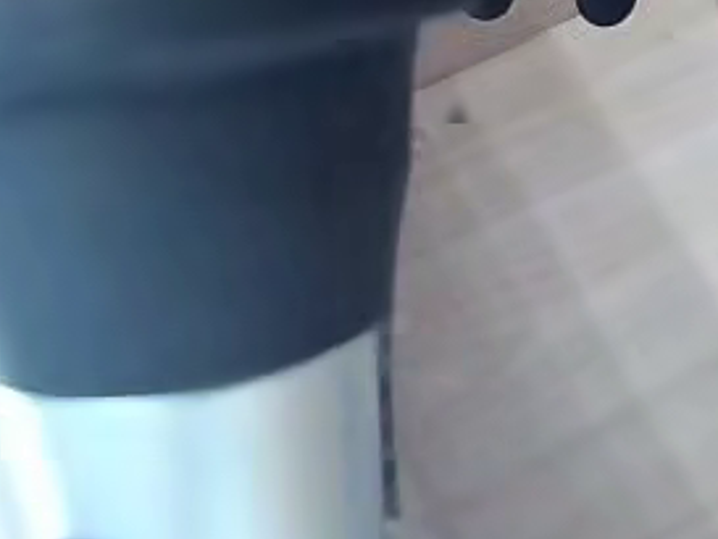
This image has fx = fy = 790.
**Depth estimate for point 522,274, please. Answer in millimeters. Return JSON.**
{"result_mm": 425}

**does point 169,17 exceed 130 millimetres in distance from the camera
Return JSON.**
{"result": false}

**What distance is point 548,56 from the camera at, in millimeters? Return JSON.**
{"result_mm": 452}

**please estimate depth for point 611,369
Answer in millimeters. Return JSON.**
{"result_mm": 407}

